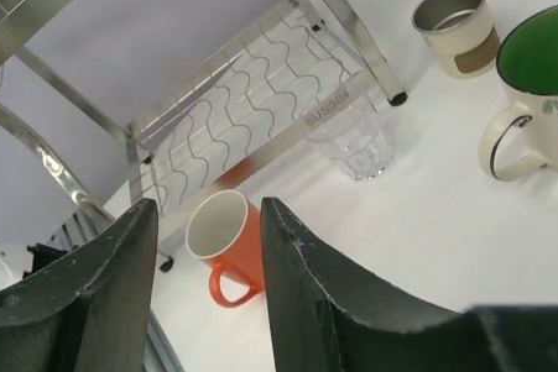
Q: To grab the cup near (557, 61), do I steer left or right?
A: right
Q: I need the approach-axis distance from the fingertips to the cup near (557, 61).
A: 24.9 centimetres
